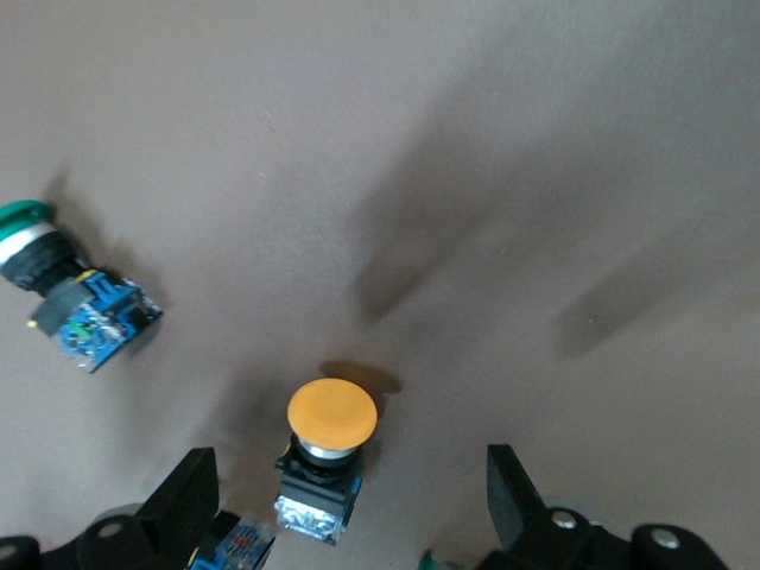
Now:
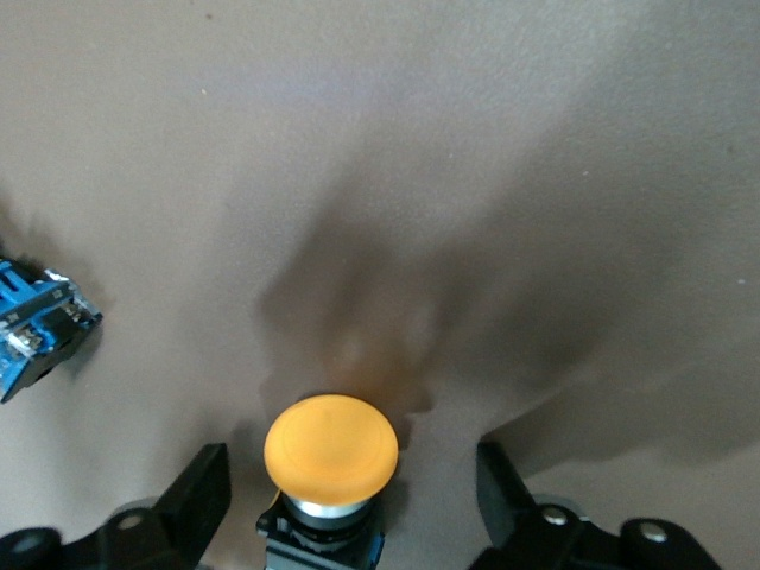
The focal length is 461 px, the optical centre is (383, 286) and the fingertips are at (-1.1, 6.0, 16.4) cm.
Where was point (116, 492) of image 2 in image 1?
[167, 446]
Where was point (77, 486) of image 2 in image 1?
[134, 442]
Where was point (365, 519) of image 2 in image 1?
[351, 463]
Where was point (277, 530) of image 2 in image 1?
[290, 468]
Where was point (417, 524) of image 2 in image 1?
[385, 472]
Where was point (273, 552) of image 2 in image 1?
[286, 484]
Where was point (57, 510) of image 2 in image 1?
[114, 463]
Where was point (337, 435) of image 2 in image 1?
[336, 405]
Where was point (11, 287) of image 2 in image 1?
[104, 291]
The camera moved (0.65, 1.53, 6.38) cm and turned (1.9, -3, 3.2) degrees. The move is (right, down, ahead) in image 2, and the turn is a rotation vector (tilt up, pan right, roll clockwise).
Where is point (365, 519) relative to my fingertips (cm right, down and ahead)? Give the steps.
Match in image 1: (351, 463)
Lens distortion: small
With the camera's turn undone = (351, 463) rotated by (-1.9, 3, -3.2) degrees = (385, 481)
Parallax in y = 481 - 519 = -38 px
Pixels from centre = 481 - 286 = 195 px
Depth = (focal length * move down - pixels from centre * move ahead) / parallax = (461 * 1.53 - 195 * 6.38) / (-38) = (705.33 - 1244.1) / (-38) = -538.77 / (-38) = 14.2 cm
Right of the camera = (x - centre x) * depth / focal length = (365 - 383) * 14.2 / 461 = -0.6 cm
Down from the camera = (y - centre y) * depth / focal length = (519 - 286) * 14.2 / 461 = 7.2 cm
Offset = (right, down, depth) - fingertips = (-0.6, 7.2, 14.2) - (-1.1, 6.0, 16.4) = (0.5, 1.2, -2.2) cm
Between the fingers? yes
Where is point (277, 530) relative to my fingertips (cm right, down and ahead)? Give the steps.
Match in image 1: (290, 468)
Lens distortion: small
With the camera's turn undone = (290, 468) rotated by (-1.9, 3, -3.2) degrees = (324, 489)
Parallax in x = 324 - 277 = 47 px
Pixels from centre = 324 - 383 = -59 px
Depth = (focal length * move right - pixels from centre * move ahead) / parallax = (461 * 0.65 - (-59) * 6.38) / 47 = (299.65 - (-376.42)) / 47 = 676.07 / 47 = 14.4 cm
Right of the camera = (x - centre x) * depth / focal length = (277 - 383) * 14.4 / 461 = -3.3 cm
Down from the camera = (y - centre y) * depth / focal length = (530 - 286) * 14.4 / 461 = 7.6 cm
Offset = (right, down, depth) - fingertips = (-3.3, 7.6, 14.4) - (-1.1, 6.0, 16.4) = (-2.2, 1.6, -2.0) cm
Between the fingers? maybe
